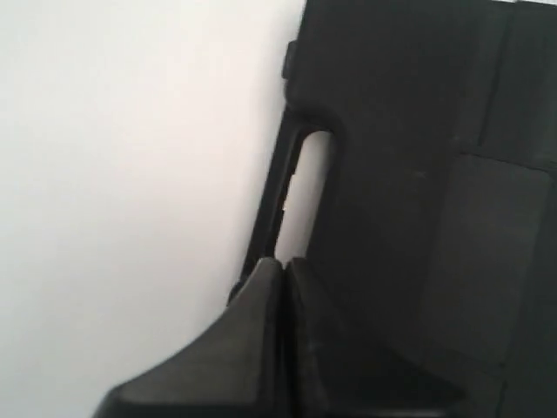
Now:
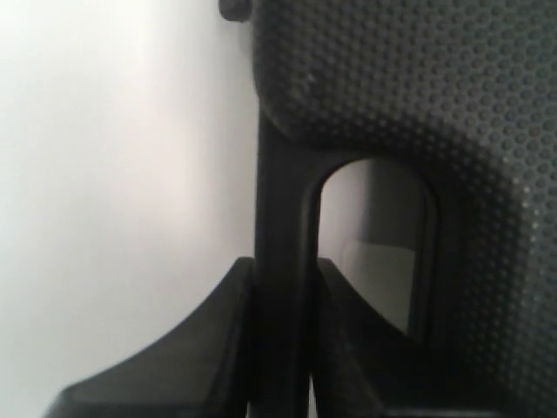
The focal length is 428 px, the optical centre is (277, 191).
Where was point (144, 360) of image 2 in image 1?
on the gripper
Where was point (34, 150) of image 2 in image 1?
[172, 109]
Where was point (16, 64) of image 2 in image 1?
[175, 73]
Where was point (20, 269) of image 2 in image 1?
[150, 159]
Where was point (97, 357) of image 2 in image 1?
[172, 205]
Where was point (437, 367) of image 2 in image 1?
on the gripper
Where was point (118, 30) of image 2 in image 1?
[219, 67]
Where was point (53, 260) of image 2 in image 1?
[166, 157]
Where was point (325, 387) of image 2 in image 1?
on the gripper
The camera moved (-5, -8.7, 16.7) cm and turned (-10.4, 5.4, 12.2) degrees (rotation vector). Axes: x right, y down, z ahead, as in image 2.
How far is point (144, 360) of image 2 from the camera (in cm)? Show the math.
In image 1: it moves with the camera, so can't triangulate
Depth ≈ 6.6 cm
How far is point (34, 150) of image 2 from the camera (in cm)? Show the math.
In image 1: (172, 109)
Lens distortion: small
With the camera's turn undone = (172, 109) rotated by (10.4, -5.4, -12.2) degrees = (97, 52)
Disparity in y = 52 − 150 = -98 px
Pixels from centre = 52 − 191 = -139 px
Depth = (focal length × move down − pixels from centre × move ahead) ÷ disparity = (428 × (-8.7) − (-139) × 16.7) ÷ (-98) = (-3723.6 − (-2321.3)) ÷ (-98) = -1402.3 ÷ (-98) = 14.3 cm
